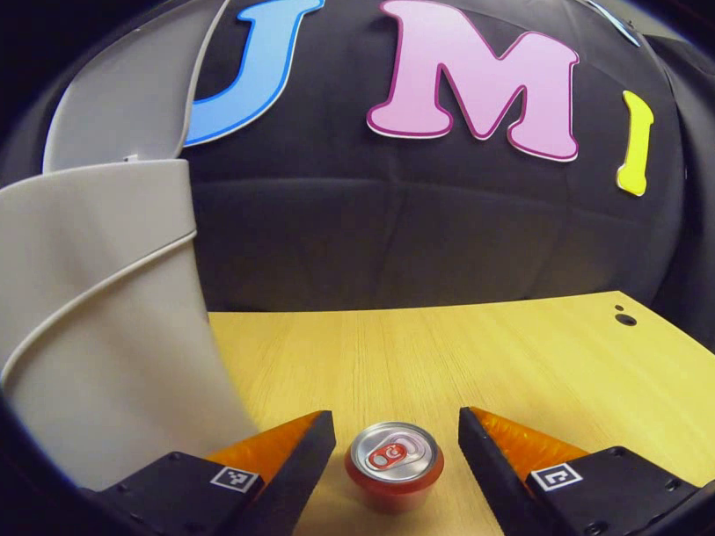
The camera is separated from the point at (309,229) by 42.9 cm.
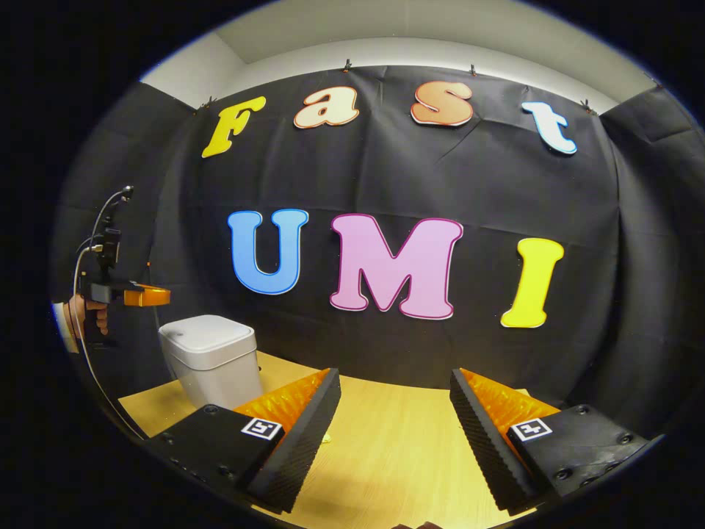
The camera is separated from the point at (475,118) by 50.9 cm.
